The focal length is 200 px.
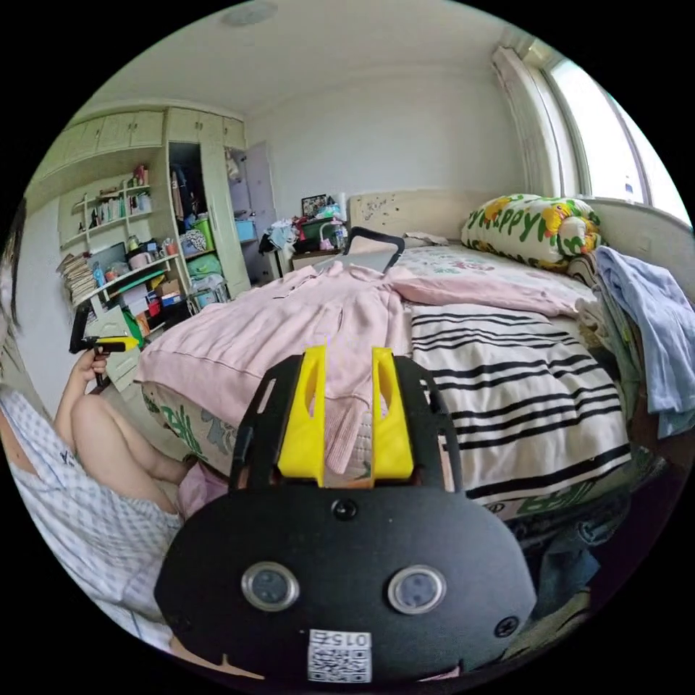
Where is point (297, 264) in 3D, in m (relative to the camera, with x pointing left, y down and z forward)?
(0.568, -0.955, 2.083)

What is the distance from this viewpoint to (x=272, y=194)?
7.229 feet

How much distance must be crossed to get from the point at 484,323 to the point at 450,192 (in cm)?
231.5

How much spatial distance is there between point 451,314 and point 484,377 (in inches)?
6.64

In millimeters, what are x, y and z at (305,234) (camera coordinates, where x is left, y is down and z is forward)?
(497, -1333, 2067)

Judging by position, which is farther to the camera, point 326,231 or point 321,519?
point 326,231

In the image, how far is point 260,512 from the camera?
0.042m

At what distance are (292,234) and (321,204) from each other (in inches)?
22.34

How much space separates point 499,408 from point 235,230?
306.4cm

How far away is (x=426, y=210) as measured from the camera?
1.811 metres

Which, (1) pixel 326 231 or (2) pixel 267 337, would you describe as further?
(1) pixel 326 231

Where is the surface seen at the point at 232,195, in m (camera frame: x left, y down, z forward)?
(1.695, -2.270, 2.169)

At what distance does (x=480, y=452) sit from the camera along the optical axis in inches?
6.76

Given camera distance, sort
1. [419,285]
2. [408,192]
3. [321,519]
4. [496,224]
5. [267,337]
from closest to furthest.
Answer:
[321,519], [267,337], [419,285], [496,224], [408,192]

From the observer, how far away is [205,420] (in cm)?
30.2

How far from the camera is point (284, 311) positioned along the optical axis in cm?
45.6

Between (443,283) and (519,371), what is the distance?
34.9 cm

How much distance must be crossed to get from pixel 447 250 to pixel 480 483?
5.266ft

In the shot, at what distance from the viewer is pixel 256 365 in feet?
0.959

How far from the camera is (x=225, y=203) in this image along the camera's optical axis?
1.881m

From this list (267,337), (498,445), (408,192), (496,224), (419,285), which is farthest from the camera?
(408,192)

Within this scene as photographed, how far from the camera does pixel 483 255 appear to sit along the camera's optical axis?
1117 millimetres

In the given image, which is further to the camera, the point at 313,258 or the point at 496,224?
the point at 313,258
